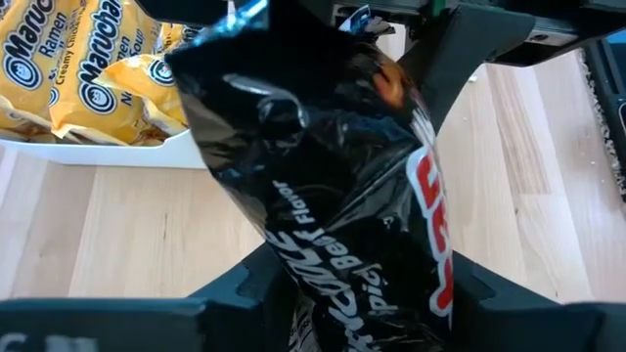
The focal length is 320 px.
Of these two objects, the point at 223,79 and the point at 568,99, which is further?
the point at 568,99

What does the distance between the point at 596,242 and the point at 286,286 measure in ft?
0.984

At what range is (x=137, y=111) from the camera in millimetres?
232

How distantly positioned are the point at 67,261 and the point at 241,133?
299 mm

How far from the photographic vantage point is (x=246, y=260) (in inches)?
2.97

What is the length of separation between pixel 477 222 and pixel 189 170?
256mm

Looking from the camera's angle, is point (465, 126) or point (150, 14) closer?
point (150, 14)

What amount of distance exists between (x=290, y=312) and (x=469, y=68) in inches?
3.80

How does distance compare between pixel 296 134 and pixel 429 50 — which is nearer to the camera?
pixel 296 134

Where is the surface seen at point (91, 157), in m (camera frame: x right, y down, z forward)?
(-0.191, -0.018, 0.267)

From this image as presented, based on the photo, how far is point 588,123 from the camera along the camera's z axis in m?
0.291

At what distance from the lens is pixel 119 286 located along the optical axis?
0.256 meters

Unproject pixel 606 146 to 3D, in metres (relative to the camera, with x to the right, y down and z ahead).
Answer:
(0.264, -0.030, 0.284)

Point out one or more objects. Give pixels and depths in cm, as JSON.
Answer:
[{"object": "crinkly dark noodle packet", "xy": [333, 186], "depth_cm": 5.5}, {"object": "yellow packets", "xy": [79, 68], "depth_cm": 20.3}]

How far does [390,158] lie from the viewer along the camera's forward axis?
5.5 centimetres

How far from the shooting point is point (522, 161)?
281 mm

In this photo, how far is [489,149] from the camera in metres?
0.285

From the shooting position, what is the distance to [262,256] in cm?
7.8
